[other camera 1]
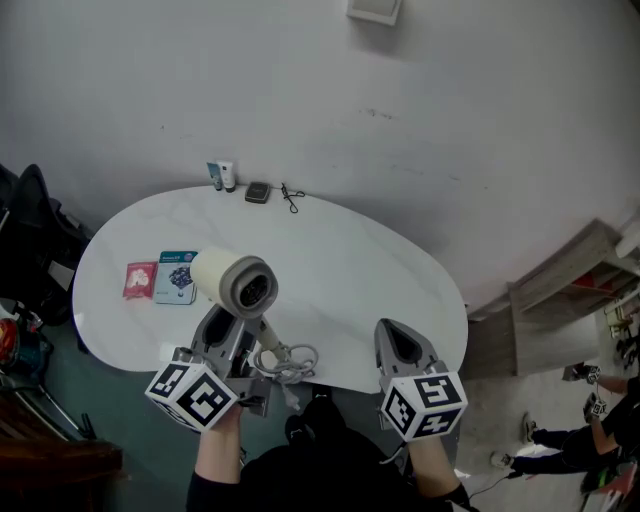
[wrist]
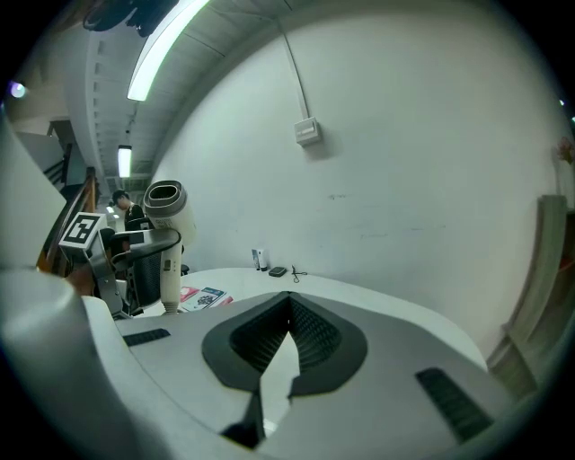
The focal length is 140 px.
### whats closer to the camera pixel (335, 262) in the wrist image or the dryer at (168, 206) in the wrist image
the dryer at (168, 206) in the wrist image

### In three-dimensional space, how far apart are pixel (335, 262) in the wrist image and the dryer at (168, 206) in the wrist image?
52.5 cm

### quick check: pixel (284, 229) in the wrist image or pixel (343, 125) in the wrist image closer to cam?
pixel (343, 125) in the wrist image

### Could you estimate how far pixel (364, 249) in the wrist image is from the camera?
44.5 cm

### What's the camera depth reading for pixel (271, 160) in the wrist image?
57.6 cm

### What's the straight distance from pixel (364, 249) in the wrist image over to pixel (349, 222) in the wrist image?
11.2 cm

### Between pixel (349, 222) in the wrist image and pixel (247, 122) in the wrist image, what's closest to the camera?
pixel (349, 222) in the wrist image

